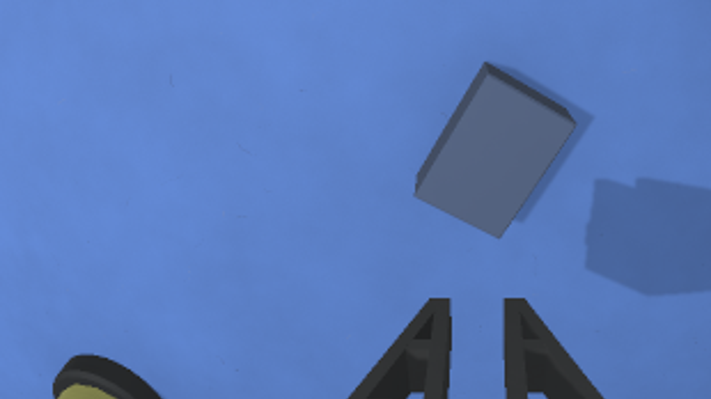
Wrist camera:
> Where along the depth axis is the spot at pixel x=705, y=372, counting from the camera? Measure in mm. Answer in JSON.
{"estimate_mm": 280}
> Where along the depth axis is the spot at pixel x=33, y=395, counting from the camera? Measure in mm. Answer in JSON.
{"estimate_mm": 382}
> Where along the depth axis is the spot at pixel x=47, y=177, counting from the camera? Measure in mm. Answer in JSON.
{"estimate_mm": 287}
